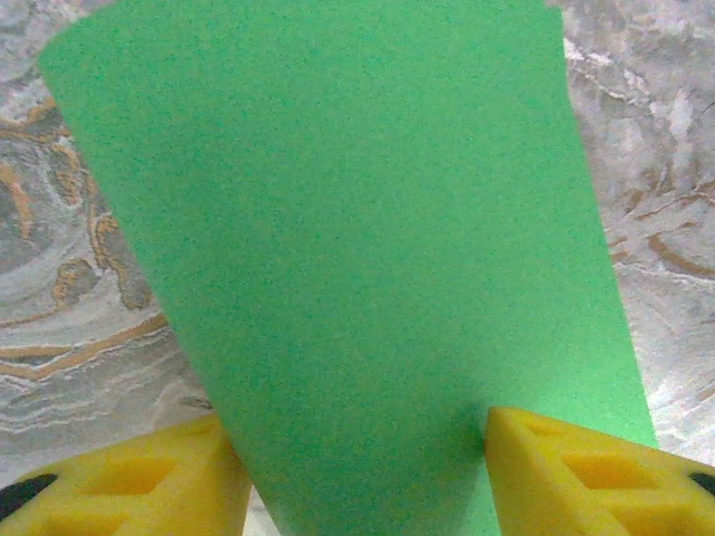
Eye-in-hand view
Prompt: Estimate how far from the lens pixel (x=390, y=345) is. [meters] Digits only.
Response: 0.087

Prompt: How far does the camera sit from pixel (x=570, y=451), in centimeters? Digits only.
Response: 7.0

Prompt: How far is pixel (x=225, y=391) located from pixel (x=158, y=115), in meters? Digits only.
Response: 0.049

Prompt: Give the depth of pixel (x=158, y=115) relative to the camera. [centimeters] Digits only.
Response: 7.0

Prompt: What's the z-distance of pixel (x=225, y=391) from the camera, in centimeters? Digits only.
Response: 8.1

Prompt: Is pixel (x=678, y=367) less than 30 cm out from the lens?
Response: Yes.

